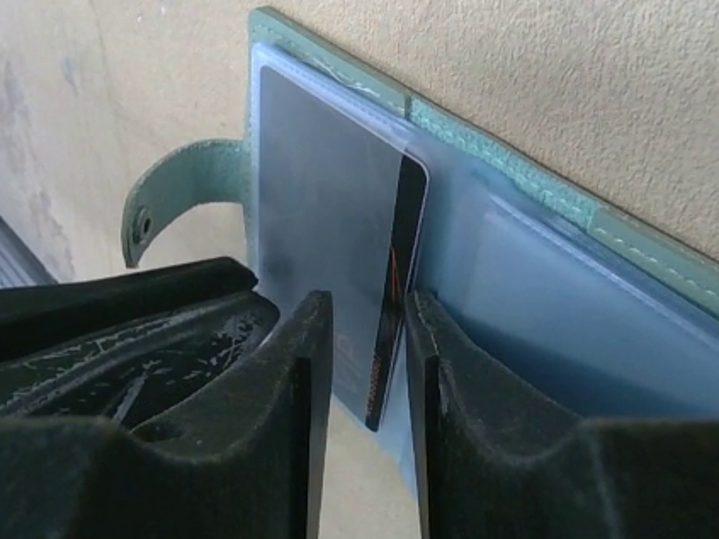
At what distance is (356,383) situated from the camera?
17.6cm

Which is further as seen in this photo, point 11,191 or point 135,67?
point 11,191

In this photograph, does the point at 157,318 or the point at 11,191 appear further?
the point at 11,191

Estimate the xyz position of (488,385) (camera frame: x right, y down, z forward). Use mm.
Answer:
(18, 16, 92)

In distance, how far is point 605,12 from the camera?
0.09 m

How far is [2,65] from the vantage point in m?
0.39

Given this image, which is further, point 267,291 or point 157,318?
point 267,291

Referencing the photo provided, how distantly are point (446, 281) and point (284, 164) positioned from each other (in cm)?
5.3

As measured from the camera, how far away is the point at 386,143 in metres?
0.13

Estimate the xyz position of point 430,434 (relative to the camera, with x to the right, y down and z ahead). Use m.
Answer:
(0.011, 0.025, 0.101)

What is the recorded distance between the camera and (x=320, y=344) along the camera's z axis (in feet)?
0.39

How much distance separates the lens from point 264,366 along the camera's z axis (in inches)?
3.95

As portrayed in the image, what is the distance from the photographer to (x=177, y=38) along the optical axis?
0.661 ft

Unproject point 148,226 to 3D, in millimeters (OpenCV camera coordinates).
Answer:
(-54, -11, 173)

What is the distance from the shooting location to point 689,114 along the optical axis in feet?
0.30

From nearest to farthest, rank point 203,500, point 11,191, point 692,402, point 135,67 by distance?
point 203,500 < point 692,402 < point 135,67 < point 11,191

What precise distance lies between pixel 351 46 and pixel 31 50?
0.26 m

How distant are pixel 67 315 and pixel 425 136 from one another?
0.10 meters

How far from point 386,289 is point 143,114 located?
0.14 meters

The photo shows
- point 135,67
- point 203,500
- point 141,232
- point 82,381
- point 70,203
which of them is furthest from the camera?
point 70,203

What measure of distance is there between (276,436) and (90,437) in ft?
0.13

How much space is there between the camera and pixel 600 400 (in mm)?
112

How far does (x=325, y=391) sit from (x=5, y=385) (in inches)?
2.68
